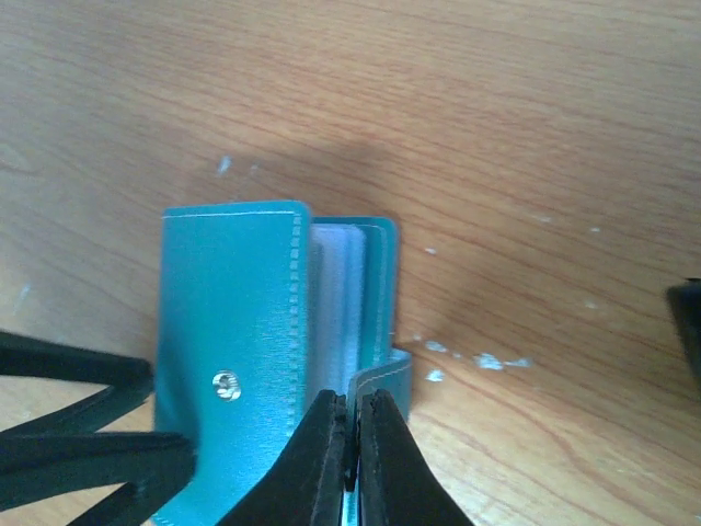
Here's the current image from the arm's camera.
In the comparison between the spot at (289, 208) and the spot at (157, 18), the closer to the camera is the spot at (289, 208).
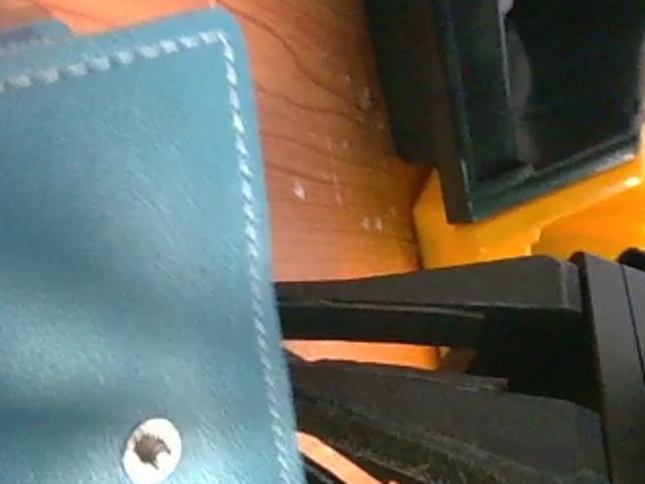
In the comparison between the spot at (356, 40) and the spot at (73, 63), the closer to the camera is the spot at (73, 63).
